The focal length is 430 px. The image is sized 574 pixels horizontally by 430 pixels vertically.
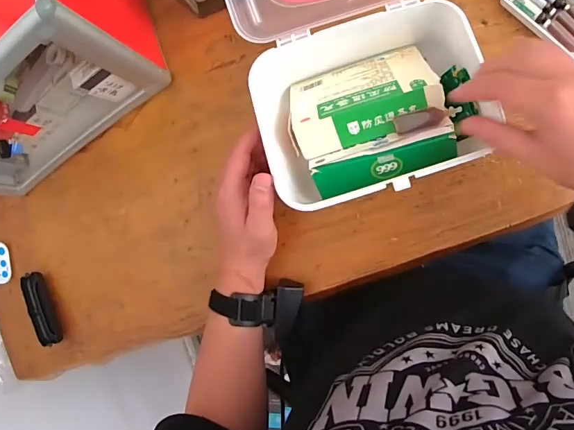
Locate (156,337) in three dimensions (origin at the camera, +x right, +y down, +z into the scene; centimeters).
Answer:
(-18.1, 16.6, 54.5)

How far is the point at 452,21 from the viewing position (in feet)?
1.148

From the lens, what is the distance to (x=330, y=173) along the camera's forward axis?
0.396 metres

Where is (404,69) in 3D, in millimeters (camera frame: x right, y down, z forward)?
(114, -145, 394)

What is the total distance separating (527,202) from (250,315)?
332 mm

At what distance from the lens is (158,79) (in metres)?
0.500

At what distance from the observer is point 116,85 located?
479 mm

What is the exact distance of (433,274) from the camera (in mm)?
562

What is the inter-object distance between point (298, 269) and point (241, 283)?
7.8cm

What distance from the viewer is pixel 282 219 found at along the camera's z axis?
1.640 feet

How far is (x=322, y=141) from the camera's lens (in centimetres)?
39.7

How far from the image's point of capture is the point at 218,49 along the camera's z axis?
1.681 feet

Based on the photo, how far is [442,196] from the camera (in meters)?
0.452

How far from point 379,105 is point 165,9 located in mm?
361

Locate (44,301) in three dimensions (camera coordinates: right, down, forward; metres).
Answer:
(-0.376, 0.141, 0.569)
